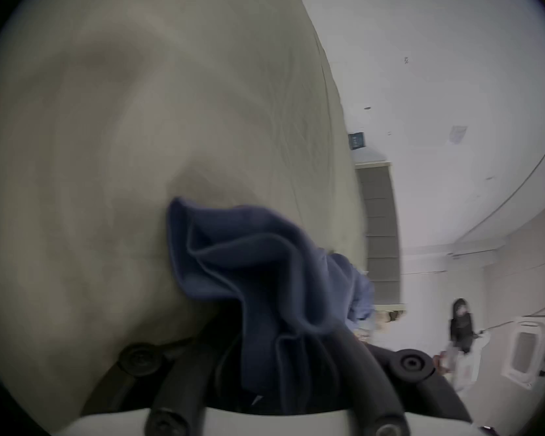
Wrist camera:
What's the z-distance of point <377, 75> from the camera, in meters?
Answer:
Somewhere near 0.720 meters.
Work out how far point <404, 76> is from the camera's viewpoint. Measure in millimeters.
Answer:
I'd say 661 millimeters.
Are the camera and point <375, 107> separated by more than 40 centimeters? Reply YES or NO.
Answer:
YES
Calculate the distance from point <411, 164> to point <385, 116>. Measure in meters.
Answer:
approx 0.488 meters
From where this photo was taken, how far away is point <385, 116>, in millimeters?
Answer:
Roughly 914 millimeters.
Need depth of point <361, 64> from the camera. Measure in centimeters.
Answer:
Somewhere near 69.1 centimeters.
